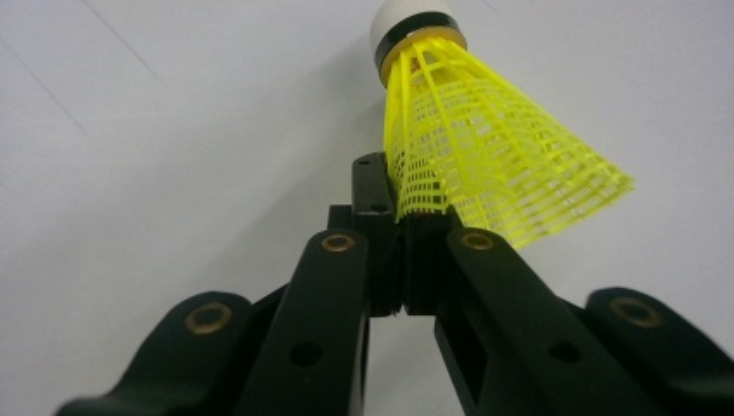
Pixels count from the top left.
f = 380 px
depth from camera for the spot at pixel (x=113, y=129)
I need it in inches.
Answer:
approx. 5.2 in
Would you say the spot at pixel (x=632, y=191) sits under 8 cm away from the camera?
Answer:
no
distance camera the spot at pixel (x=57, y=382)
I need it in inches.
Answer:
approx. 4.5 in
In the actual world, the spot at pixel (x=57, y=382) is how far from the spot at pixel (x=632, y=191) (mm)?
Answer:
approx. 210 mm
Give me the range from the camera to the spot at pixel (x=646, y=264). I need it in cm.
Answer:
approx. 14.0 cm
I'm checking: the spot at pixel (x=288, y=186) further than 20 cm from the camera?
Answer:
no
